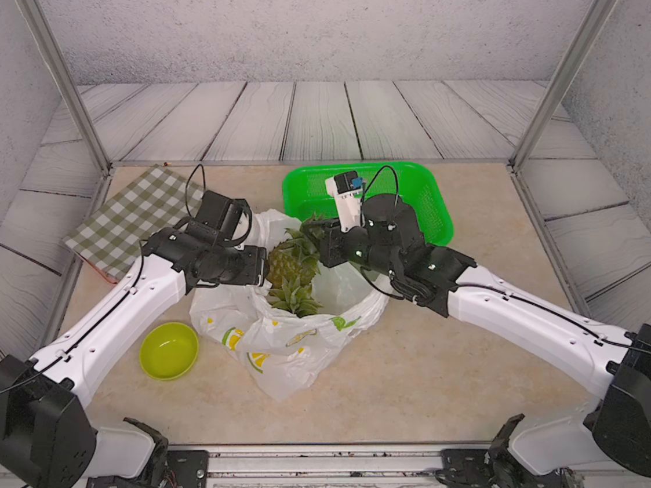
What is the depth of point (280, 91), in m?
1.100
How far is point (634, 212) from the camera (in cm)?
86.3
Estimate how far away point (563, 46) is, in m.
1.004
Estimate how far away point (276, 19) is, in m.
0.966
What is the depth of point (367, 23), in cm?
96.6
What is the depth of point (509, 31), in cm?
98.0
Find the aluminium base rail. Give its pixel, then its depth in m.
(468, 472), 0.745 m
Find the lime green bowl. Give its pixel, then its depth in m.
(169, 352), 0.863 m
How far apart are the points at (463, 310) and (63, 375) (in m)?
0.452
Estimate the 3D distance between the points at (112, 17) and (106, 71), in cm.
14.9
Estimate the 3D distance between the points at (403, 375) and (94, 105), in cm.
97.3
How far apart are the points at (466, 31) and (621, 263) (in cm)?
58.5
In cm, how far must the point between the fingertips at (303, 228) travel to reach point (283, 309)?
14.3
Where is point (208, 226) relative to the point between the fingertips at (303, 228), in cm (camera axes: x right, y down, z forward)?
-14.1, -1.3, -14.4
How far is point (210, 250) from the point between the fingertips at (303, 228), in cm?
22.1
